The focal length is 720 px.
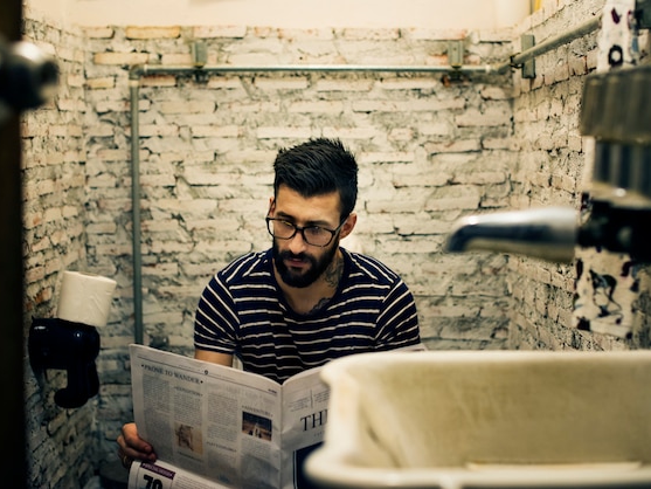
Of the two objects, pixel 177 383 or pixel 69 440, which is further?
pixel 69 440

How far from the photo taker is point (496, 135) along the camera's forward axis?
10.2 feet

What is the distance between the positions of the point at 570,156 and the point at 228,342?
127 cm

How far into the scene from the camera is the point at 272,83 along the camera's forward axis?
10.2ft

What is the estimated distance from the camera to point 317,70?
119 inches

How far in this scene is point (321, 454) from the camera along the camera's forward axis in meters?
0.83

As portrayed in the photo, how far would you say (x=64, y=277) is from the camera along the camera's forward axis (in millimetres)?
2407

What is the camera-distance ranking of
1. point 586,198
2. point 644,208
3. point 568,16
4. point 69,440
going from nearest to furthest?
point 644,208 → point 586,198 → point 568,16 → point 69,440

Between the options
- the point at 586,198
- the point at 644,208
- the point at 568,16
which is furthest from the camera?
the point at 568,16

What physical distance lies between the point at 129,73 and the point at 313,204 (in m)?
1.47

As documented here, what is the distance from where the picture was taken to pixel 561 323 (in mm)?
2511

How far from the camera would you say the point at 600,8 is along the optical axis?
2077mm

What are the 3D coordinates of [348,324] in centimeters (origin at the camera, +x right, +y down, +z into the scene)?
(7, 22, 202)

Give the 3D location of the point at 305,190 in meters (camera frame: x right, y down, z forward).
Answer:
(-0.06, -0.15, 2.01)

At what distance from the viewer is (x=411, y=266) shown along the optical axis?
3.18 m

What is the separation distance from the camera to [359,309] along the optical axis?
80.3 inches

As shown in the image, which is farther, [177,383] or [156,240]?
[156,240]

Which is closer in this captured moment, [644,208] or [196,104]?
[644,208]

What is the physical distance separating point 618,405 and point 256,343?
3.60 ft

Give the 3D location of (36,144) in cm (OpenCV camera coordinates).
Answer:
(-103, -36, 257)

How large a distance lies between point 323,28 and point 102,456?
2124mm

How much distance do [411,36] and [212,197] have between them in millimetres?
1101

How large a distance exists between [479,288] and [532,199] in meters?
0.52
